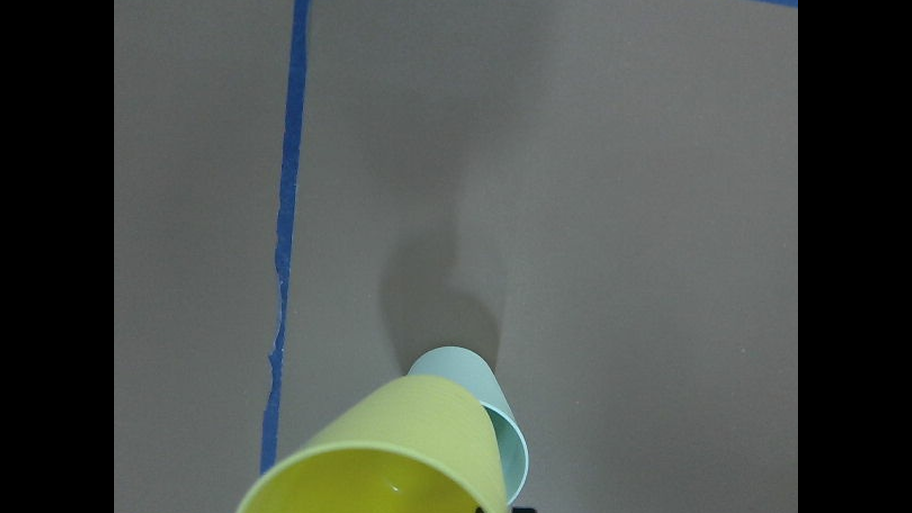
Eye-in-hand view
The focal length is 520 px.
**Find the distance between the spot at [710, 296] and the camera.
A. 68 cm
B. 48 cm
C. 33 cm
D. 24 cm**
C. 33 cm

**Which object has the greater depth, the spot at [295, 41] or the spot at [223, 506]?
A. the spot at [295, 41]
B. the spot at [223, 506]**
B. the spot at [223, 506]

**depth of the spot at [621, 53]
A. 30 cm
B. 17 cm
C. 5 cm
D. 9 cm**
A. 30 cm

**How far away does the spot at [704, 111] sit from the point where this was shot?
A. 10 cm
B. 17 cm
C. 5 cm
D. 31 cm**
D. 31 cm

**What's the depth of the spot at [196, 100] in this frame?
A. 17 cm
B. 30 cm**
B. 30 cm

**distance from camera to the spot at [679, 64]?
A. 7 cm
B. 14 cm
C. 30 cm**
C. 30 cm

